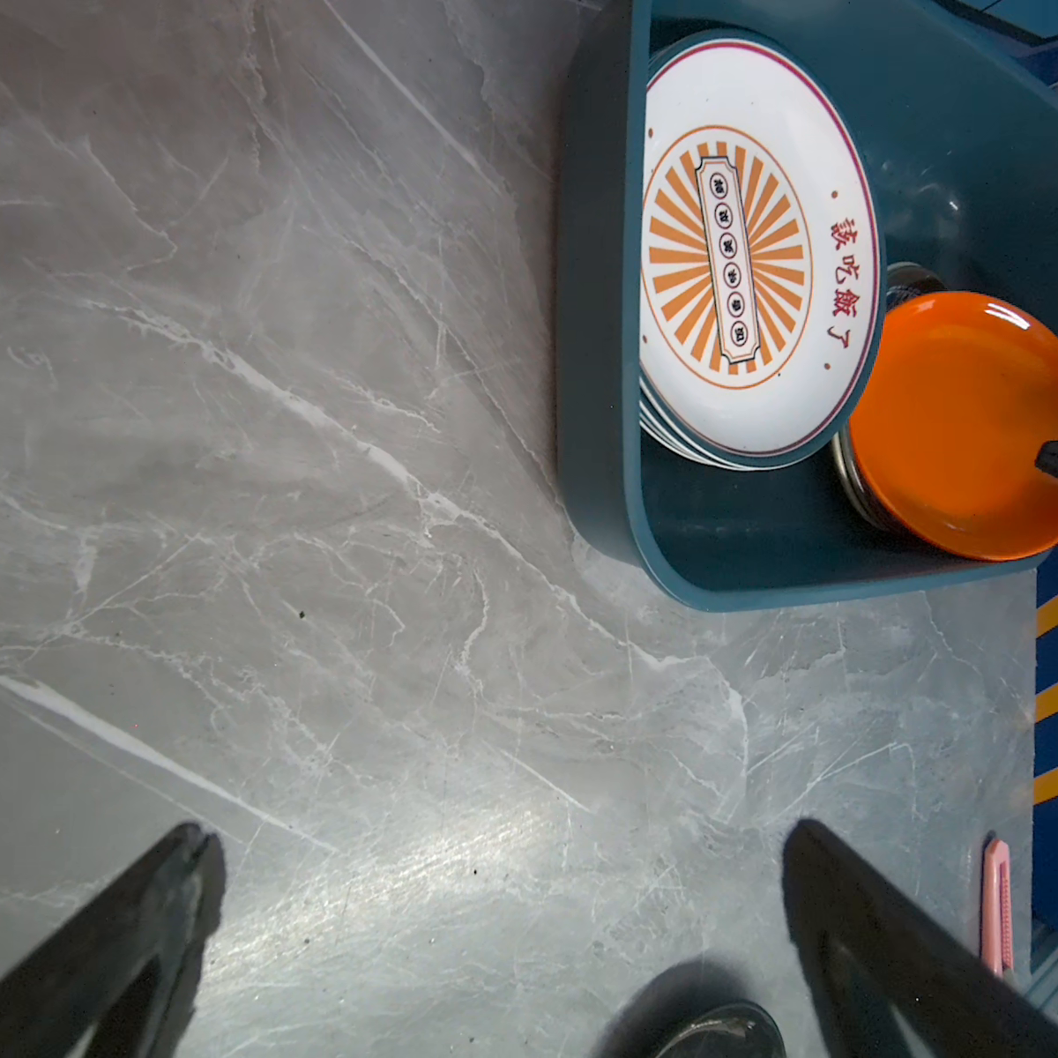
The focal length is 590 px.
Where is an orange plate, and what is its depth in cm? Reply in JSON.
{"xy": [976, 383], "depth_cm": 35.6}
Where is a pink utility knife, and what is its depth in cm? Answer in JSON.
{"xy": [994, 883], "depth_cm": 49.5}
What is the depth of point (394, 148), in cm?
23.2
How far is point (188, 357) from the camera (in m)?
0.204
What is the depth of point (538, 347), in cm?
26.7
